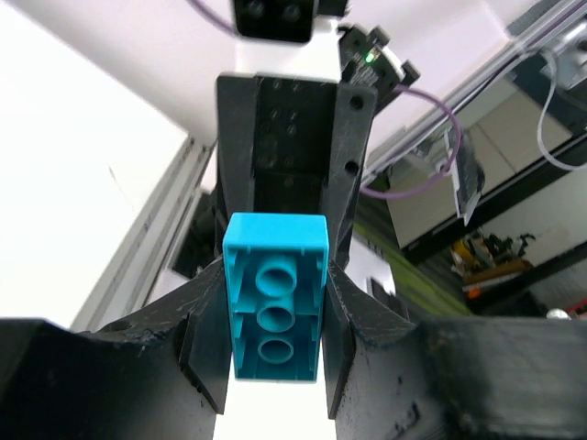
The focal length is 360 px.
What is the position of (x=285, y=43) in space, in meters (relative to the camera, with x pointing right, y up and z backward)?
(-0.004, 0.099, -0.198)

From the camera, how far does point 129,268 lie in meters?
0.498

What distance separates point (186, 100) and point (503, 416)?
2.692 ft

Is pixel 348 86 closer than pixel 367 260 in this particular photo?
Yes

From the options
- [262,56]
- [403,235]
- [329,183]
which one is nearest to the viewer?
[329,183]

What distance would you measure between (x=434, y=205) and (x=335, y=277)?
3.981 m

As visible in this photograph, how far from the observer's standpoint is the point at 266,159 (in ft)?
0.665

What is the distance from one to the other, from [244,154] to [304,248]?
83mm

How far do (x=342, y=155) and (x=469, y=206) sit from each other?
25.93 inches

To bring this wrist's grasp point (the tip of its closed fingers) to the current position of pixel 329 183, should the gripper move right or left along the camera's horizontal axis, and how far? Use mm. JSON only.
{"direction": "right", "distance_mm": 24}

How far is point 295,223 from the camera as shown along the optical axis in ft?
0.390

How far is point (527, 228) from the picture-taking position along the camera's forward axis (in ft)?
13.546

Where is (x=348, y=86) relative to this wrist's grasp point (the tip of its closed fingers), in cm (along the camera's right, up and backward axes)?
(3.4, 8.6, -3.2)

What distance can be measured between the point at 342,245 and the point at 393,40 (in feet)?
2.033

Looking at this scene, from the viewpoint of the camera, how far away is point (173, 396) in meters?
0.067

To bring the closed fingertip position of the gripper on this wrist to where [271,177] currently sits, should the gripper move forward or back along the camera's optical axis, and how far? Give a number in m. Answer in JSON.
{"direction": "forward", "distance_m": 0.057}

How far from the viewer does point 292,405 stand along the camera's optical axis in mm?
535

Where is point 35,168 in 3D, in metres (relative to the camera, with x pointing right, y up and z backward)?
(-0.342, 0.073, -0.472)

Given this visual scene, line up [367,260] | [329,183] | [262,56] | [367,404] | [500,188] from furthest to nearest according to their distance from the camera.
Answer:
[500,188] > [367,260] > [262,56] > [329,183] > [367,404]

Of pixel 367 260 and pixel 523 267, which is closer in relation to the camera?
pixel 367 260

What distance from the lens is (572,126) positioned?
0.631 metres

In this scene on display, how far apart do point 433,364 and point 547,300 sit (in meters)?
4.855

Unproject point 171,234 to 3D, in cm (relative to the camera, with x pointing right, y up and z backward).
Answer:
(-19.9, -1.8, -58.8)

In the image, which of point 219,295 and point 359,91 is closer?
point 219,295

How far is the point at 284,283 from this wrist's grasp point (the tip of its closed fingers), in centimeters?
3.3

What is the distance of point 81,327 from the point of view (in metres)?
0.406

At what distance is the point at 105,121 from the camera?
0.612 meters
